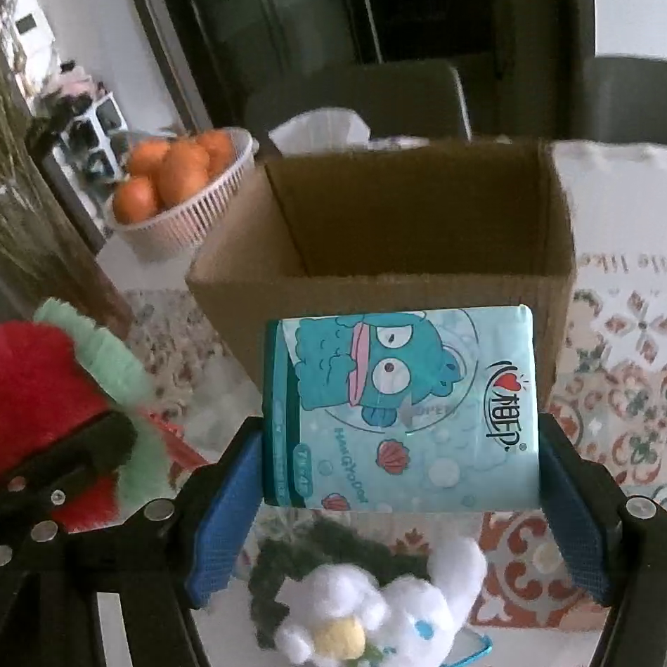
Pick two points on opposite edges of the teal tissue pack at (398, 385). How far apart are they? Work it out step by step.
True span ≈ 4.9 cm
Opposite edges: (394, 312), (406, 511)
Span in the image = √((406 − 394)² + (511 − 312)²) = 199 px
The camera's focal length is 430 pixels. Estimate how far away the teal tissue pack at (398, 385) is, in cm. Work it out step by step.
Distance from the camera = focal length × true span ÷ span in the image = 430 × 4.9 ÷ 199 = 10.6 cm
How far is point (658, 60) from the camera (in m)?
0.526
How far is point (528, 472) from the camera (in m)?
0.093
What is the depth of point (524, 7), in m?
1.211
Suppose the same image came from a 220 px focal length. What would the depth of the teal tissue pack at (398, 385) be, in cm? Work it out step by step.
Distance from the camera = focal length × true span ÷ span in the image = 220 × 4.9 ÷ 199 = 5.4 cm
